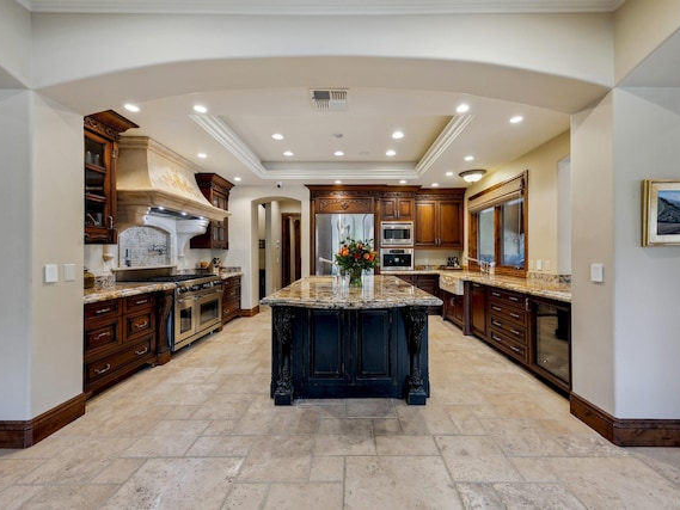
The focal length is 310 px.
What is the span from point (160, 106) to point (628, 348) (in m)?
4.24

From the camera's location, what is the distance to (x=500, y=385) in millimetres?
2977

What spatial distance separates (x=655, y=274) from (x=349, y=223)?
15.4 feet

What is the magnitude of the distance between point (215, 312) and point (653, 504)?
16.1 ft

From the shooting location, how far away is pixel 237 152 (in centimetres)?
434

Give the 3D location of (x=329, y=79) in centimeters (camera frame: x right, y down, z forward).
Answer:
(-7, -128, 229)

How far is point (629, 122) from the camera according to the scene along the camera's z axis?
2.02 metres

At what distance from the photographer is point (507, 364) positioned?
353 centimetres

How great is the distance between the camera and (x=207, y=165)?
483 cm

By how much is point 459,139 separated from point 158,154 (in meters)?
3.80

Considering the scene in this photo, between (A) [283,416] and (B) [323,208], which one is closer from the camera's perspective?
(A) [283,416]

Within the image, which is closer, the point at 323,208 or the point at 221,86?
the point at 221,86

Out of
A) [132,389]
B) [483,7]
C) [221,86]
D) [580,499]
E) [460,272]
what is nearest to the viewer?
[580,499]

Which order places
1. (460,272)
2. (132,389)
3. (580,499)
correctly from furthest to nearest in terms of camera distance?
(460,272), (132,389), (580,499)

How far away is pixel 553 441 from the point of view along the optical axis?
80.9 inches

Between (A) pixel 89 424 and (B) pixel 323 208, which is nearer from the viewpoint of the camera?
(A) pixel 89 424

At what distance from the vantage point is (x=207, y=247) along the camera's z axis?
5481 millimetres

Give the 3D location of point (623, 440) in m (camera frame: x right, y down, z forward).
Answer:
(1.86, 1.21, 2.00)

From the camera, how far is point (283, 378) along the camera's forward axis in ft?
8.61

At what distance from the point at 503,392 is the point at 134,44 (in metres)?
3.95

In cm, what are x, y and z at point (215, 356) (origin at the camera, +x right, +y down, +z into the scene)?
(-153, 126, 392)

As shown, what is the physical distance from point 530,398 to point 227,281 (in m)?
4.70

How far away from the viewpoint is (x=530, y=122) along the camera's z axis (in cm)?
324
